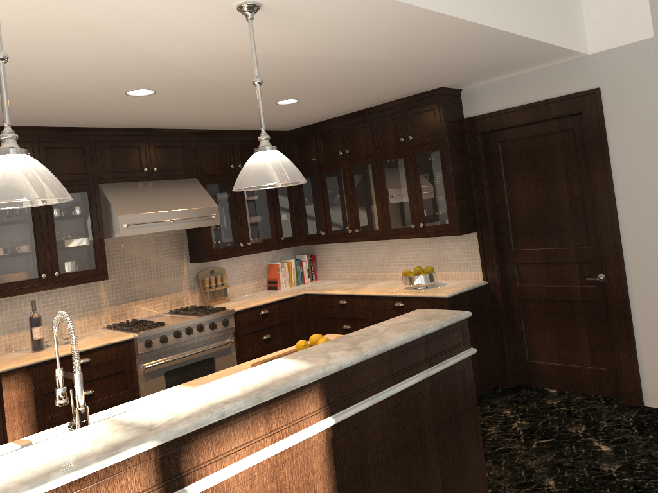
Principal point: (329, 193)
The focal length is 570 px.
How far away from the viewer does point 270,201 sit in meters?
5.90

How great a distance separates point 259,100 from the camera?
2.41m

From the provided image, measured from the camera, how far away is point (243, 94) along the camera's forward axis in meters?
4.13

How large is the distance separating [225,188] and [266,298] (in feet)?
3.73

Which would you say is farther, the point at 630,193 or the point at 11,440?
the point at 630,193

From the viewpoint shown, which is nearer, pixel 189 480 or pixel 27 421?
pixel 189 480

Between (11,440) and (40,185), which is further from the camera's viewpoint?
(11,440)

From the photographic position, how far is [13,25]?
7.64 feet

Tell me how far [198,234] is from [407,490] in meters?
3.45

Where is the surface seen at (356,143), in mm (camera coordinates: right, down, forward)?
(271, -479, 5492)

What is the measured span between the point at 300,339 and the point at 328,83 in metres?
2.69

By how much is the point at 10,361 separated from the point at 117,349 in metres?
0.71

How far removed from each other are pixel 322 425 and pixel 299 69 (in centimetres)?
224

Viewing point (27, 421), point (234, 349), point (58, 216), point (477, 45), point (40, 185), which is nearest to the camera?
point (40, 185)

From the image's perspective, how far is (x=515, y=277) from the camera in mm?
4818

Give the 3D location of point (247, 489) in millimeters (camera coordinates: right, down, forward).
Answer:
(-266, 971, 1856)

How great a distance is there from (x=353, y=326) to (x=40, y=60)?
11.5 ft

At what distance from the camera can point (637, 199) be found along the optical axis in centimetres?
403

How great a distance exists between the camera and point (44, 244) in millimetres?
4311

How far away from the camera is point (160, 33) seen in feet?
8.64

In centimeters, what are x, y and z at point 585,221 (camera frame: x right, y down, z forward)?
(198, 22, 439)

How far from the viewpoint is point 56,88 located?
3.35 metres

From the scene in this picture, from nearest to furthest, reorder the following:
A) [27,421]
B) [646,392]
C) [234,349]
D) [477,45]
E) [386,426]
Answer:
[386,426] → [477,45] → [27,421] → [646,392] → [234,349]
